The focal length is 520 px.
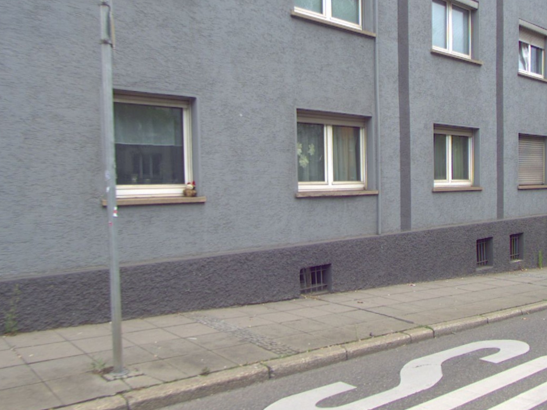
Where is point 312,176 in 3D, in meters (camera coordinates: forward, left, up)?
(8.66, -0.64, 0.46)

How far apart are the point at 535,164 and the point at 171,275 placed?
422 inches

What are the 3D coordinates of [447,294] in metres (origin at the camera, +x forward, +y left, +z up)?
(8.44, -2.83, -1.40)

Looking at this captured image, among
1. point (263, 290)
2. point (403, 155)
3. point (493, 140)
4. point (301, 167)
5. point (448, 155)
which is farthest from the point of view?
point (493, 140)

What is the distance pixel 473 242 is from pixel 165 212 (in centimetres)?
726

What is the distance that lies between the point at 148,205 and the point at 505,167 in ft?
29.6

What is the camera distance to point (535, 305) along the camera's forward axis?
806 cm

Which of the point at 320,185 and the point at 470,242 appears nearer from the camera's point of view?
the point at 320,185

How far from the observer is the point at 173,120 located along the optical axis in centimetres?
698

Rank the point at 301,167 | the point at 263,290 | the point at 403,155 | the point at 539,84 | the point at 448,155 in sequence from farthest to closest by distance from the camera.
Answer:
the point at 539,84, the point at 448,155, the point at 403,155, the point at 301,167, the point at 263,290

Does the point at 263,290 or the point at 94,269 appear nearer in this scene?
the point at 94,269

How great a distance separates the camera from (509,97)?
12185mm

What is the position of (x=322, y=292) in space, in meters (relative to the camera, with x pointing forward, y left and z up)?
(8.18, -0.78, -1.34)

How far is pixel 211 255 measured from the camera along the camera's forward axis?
6.88 meters

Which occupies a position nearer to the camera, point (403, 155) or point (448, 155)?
point (403, 155)

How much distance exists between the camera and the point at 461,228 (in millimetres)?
10722

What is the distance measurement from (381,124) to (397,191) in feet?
4.01

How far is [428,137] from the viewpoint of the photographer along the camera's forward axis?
10111 mm

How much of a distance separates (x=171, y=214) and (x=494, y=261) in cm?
826

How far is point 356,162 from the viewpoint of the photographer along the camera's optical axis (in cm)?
924

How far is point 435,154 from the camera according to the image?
10239 millimetres

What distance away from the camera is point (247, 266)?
7248 mm

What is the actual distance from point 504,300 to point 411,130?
3.40 meters
